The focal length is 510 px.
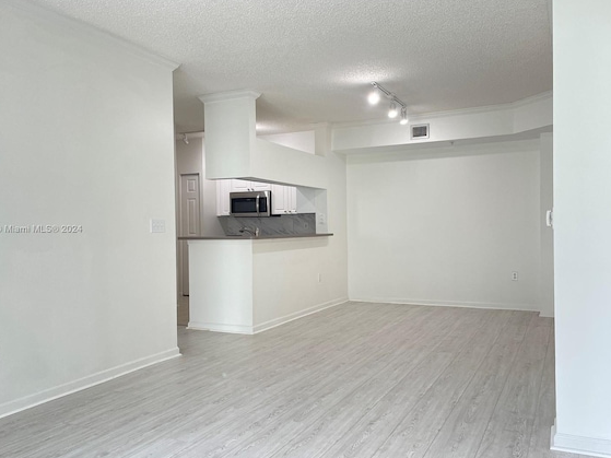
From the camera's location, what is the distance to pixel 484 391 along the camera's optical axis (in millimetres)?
3502

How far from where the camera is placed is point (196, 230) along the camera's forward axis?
8.34 metres

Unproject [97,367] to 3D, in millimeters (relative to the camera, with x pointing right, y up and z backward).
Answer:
(-1531, -1023, -3725)

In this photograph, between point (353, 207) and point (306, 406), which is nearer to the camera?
point (306, 406)

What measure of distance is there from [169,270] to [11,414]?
1.72 meters

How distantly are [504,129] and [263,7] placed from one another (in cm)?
409

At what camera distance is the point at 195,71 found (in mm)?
4811

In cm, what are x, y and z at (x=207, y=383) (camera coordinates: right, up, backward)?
(-72, -113, -373)

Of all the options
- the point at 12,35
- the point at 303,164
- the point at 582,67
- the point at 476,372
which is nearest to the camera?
the point at 582,67

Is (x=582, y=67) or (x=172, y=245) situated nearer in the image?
(x=582, y=67)

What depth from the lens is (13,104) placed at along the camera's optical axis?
3.17 m

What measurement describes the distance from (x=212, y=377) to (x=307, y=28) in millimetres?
2730

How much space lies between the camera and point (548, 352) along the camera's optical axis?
4542 mm

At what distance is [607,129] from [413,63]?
251cm

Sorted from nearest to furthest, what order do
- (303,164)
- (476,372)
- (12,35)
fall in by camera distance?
(12,35) → (476,372) → (303,164)

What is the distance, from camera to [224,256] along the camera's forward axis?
564 cm

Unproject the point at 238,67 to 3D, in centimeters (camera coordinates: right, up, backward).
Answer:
(-62, 149, -471)

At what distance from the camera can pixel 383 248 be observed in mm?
7686

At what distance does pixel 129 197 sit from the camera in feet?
13.3

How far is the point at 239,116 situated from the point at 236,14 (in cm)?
204

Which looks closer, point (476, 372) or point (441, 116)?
point (476, 372)

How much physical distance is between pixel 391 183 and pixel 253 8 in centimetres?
455

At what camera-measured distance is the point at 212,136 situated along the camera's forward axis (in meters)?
5.71
